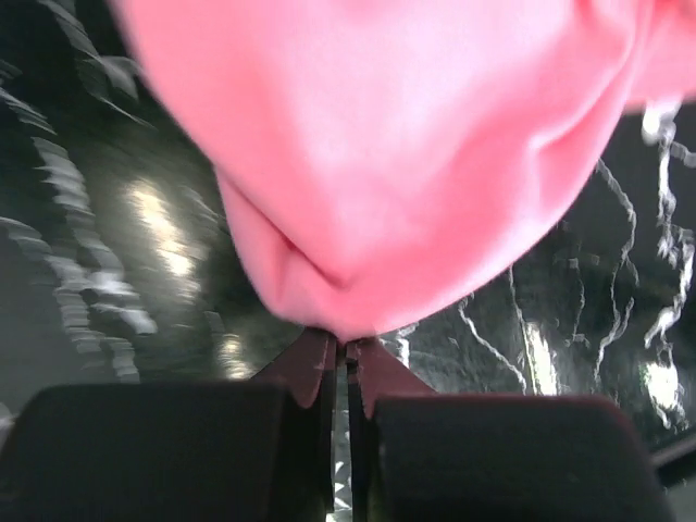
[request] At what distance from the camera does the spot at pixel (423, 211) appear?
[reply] ~13.2 centimetres
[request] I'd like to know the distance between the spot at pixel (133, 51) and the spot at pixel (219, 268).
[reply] ~7.1 centimetres
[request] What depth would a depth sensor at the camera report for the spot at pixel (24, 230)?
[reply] ~13.3 centimetres
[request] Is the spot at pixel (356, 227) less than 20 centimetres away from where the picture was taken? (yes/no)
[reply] yes
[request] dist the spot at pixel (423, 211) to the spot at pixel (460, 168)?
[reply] ~1.9 centimetres
